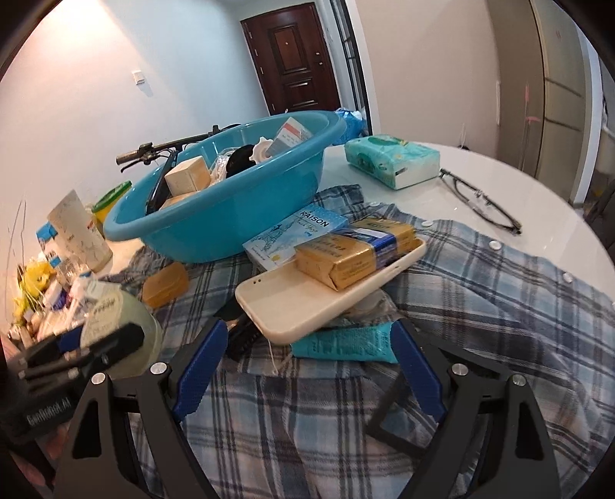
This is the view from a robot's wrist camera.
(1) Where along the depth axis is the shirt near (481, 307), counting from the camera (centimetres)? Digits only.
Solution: 12.3
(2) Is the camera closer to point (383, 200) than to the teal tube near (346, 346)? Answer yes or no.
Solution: no
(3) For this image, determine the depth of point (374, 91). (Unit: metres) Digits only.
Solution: 1.123
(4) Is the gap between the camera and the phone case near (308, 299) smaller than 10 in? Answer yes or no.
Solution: yes
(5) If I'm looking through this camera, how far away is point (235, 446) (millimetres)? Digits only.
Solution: 116
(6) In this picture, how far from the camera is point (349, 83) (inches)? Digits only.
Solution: 93.5
